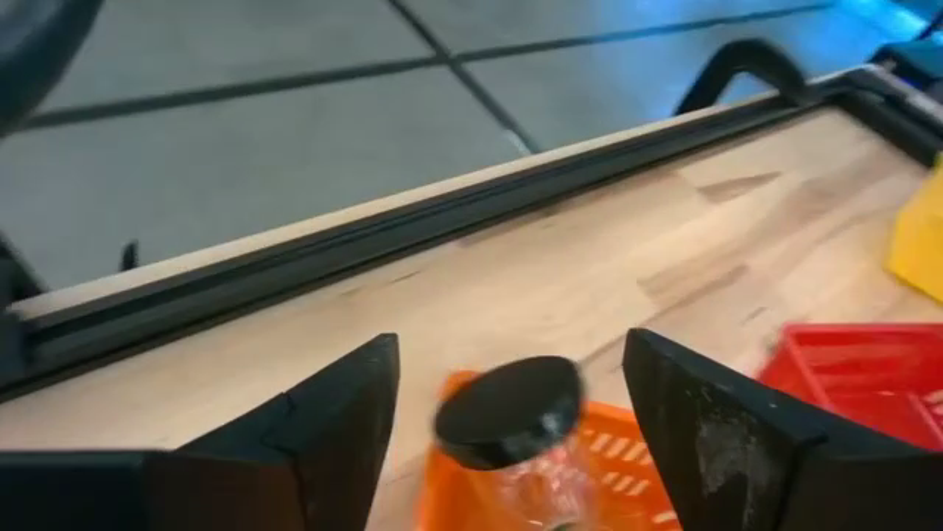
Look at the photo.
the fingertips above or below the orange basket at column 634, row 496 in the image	above
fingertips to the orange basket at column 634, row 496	right: 56 mm, down: 100 mm and forward: 57 mm
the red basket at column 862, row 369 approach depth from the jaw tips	121 mm
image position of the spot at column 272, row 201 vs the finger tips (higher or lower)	higher
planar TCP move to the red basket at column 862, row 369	right: 194 mm and down: 79 mm
